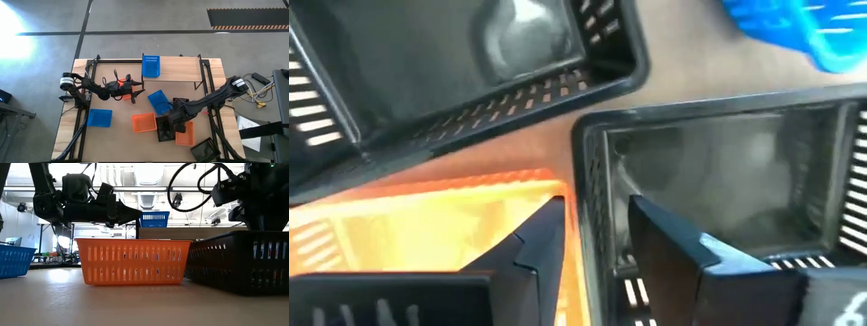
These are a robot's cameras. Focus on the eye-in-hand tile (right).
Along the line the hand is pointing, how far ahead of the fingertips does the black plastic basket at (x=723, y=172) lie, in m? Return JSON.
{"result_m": 0.055}
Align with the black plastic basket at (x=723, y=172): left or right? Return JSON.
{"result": "right"}
